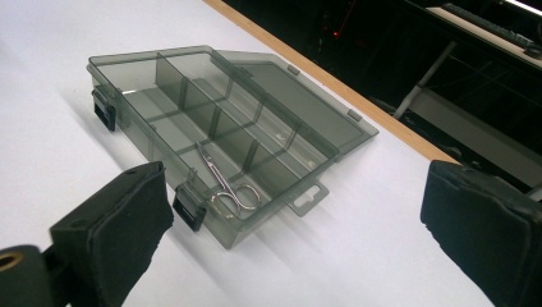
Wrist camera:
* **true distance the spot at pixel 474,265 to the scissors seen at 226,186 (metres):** 0.185
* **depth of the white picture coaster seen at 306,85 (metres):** Not in frame.
